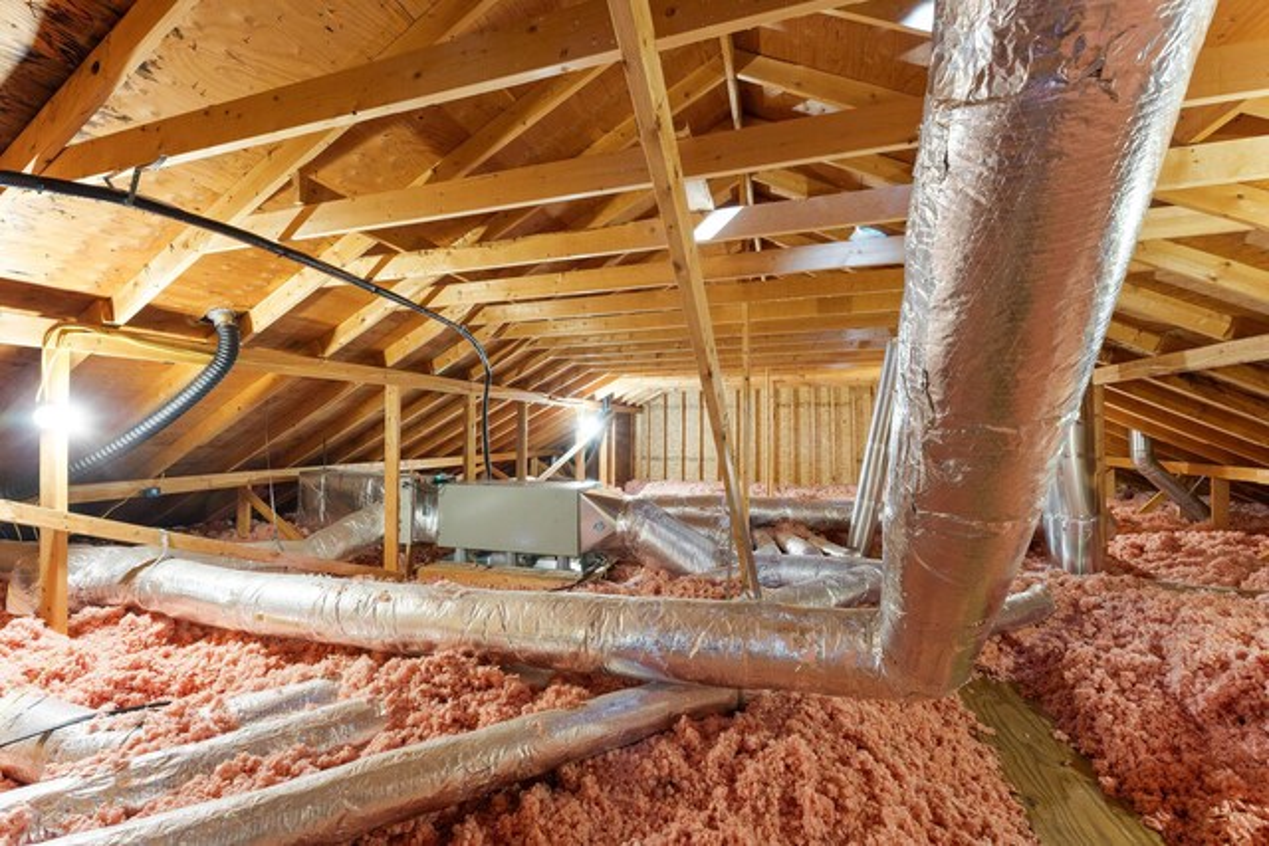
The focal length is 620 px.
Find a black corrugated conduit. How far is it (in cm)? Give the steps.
Location: (177, 401)
Opposite edges: (72, 478), (238, 333)
Size in the image = sqrt((238 - 72)^2 + (478 - 333)^2) = 220 px
Physical size: about 105.6 cm
Depth = focal length * physical size / size in the image = 620 * 105.6 / 220 = 297.6 cm
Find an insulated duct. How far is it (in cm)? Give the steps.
Location: (510, 619)
Opposite edges: (18, 579), (907, 690)
Size in the image = sqrt((907 - 18)^2 + (690 - 579)^2) = 896 px
Physical size: about 330.0 cm
Depth = focal length * physical size / size in the image = 620 * 330.0 / 896 = 228.3 cm
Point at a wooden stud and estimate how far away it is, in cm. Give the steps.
Location: (54, 488)
Opposite edges: (54, 631), (56, 349)
Size in the image = sqrt((56 - 54)^2 + (631 - 349)^2) = 282 px
Physical size: about 118.0 cm
Depth = focal length * physical size / size in the image = 620 * 118.0 / 282 = 259.4 cm
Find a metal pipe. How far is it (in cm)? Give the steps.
Location: (875, 458)
Opposite edges: (859, 553), (895, 341)
Size in the image = sqrt((895 - 859)^2 + (553 - 341)^2) = 215 px
Physical size: about 139.8 cm
Depth = focal length * physical size / size in the image = 620 * 139.8 / 215 = 403.1 cm
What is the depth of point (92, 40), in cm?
176.0
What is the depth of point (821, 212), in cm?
241.5
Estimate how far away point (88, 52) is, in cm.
178.0
